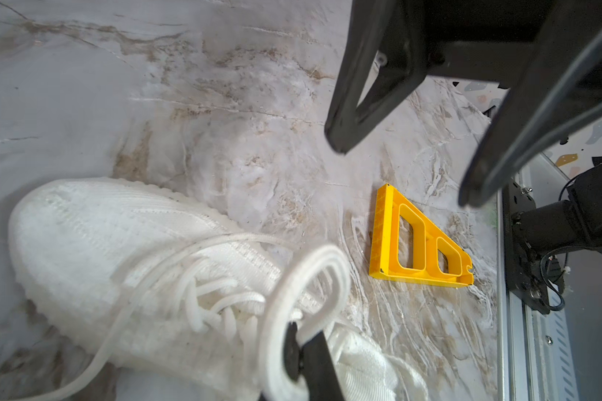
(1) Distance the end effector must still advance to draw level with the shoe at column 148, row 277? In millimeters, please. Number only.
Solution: 24
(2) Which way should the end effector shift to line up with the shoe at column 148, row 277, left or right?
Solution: left
